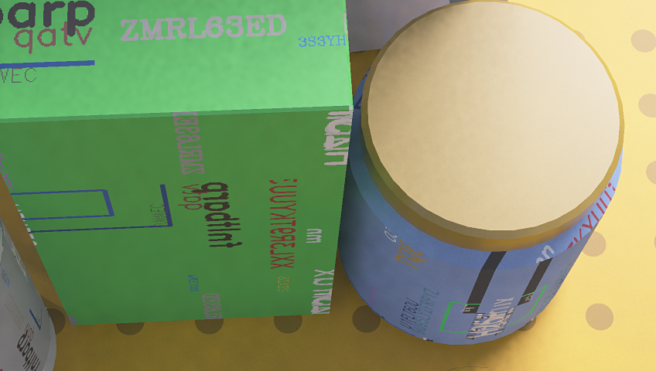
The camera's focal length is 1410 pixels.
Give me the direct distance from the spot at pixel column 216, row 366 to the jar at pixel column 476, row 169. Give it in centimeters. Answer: 14.1
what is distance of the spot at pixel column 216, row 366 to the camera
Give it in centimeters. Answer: 51.1
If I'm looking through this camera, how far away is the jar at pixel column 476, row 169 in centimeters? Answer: 42.4
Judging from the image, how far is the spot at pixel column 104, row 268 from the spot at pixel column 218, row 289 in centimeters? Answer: 4.5
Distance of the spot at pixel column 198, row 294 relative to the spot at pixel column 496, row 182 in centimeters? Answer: 12.3
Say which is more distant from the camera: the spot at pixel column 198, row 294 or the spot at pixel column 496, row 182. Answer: spot at pixel column 198, row 294
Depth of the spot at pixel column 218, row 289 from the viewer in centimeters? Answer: 48.5
